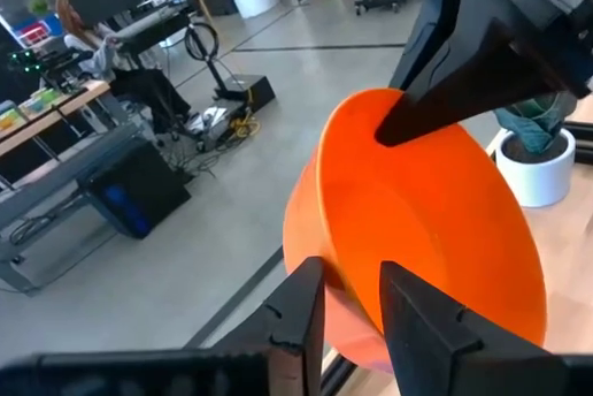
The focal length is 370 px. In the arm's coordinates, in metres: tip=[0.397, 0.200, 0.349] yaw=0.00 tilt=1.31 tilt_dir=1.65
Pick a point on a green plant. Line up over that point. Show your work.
Green plant: pixel (532, 119)
Spot straight below the gripper: (357, 275)
Gap right in the image ≈ 0.198 m
Gap up in the image ≈ 0.337 m
Image right, in the arm's axes = (cos(yaw), sin(yaw)) = (cos(0.00), sin(0.00)) = (1.000, 0.000)
Image up, in the arm's axes = (-sin(yaw), cos(yaw)) = (0.000, 1.000)
Move = gap right · image right + gap up · image up = 0.198 · (1.000, 0.000) + 0.337 · (0.000, 1.000) = (0.198, 0.337) m
Target = tip + move = (0.397, 0.200) + (0.198, 0.337) = (0.595, 0.537) m
Length of the move = √(0.198² + 0.337²) = 0.391 m
Lined up before the move (within 0.02 m)? 0.391 ≥ 0.02, so no
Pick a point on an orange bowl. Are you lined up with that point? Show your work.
Orange bowl: pixel (409, 205)
Spot straight below the gripper: (357, 275)
Gap right in the image ≈ 0.024 m
Gap up in the image ≈ 0.082 m
Image right, in the arm's axes = (cos(yaw), sin(yaw)) = (cos(0.00), sin(0.00)) = (1.000, 0.000)
Image up, in the arm's axes = (-sin(yaw), cos(yaw)) = (0.000, 1.000)
Move = gap right · image right + gap up · image up = 0.024 · (1.000, 0.000) + 0.082 · (0.000, 1.000) = (0.024, 0.082) m
Target = tip + move = (0.397, 0.200) + (0.024, 0.082) = (0.421, 0.282) m
Length of the move = √(0.024² + 0.082²) = 0.085 m
Lined up (within 0.02 m)? 0.085 ≥ 0.02, so no
